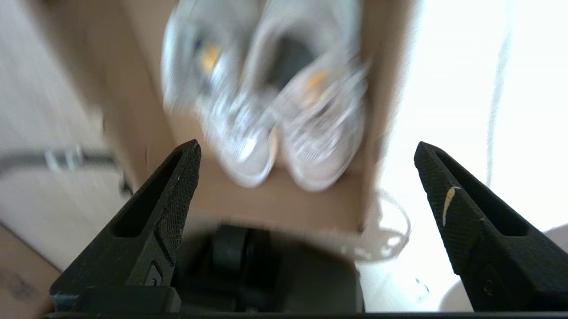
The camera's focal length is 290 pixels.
- what depth is pixel 72,47 at
No need to be exact. Write numbers in words.
- Three hundred millimetres.
- what depth is pixel 297,250 at
No need to be exact. Write numbers in words.
- Five hundred ninety-three millimetres.
- please estimate depth for pixel 312,279
No need to be exact. Write numbers in words.
- Five hundred forty-three millimetres.
- Pixel 497,182 — depth? No need to be exact. Write numbers in words.
- Four hundred fifty-eight millimetres.
- At what distance from the camera does pixel 437,250 appear? No need to be exact. Write numbers in words.
- Five hundred sixty-four millimetres.
- Distance between pixel 297,250 and pixel 72,47 please
No need to be exact. Write numbers in words.
- Four hundred ninety millimetres.
- i need the depth for pixel 342,304
No need to be exact. Write numbers in words.
- Five hundred thirty millimetres.
- For this image, determine the depth of pixel 179,138. No need to be exact. Write numbers in words.
- Four hundred eighty-five millimetres.
